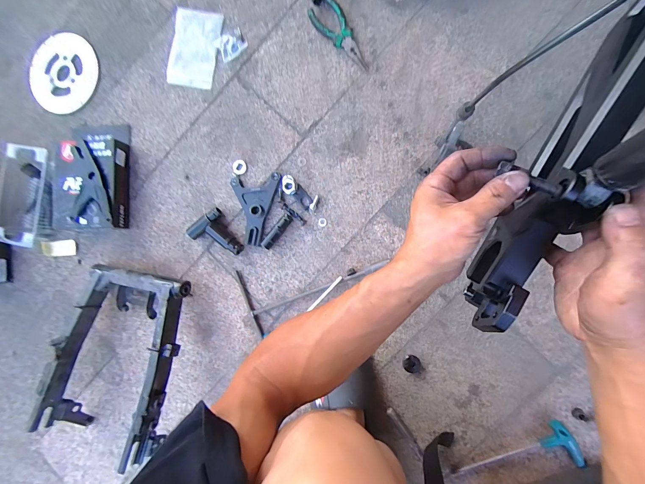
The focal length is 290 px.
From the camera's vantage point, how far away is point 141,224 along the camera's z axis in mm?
623

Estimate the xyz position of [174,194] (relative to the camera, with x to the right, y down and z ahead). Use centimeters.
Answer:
(-30.7, -9.9, 61.1)

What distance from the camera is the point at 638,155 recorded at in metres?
0.19

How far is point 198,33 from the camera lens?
1.932ft

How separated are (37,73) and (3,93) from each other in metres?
0.10

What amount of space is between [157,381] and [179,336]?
3.94 inches

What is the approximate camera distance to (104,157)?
592 millimetres

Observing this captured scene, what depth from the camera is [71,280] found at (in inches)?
25.94

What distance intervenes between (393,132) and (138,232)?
55.6 cm

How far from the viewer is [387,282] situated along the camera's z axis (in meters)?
0.27

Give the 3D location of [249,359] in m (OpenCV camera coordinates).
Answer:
(-0.076, 0.122, 0.306)

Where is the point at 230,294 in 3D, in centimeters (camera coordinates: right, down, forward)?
(-18.3, 10.4, 58.6)

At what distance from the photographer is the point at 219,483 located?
18.2cm

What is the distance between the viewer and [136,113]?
623 millimetres

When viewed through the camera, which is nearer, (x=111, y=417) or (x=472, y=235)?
(x=472, y=235)

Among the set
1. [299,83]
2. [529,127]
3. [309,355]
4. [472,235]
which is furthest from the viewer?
[299,83]

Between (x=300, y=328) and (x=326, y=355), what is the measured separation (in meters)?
0.04

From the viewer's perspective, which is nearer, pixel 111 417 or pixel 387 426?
pixel 387 426

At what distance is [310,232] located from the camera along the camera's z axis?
56.4 centimetres

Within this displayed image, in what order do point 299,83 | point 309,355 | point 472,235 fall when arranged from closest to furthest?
point 472,235, point 309,355, point 299,83

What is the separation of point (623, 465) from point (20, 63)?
45.47 inches

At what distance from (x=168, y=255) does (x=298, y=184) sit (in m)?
0.31

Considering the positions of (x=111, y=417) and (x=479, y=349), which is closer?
(x=479, y=349)
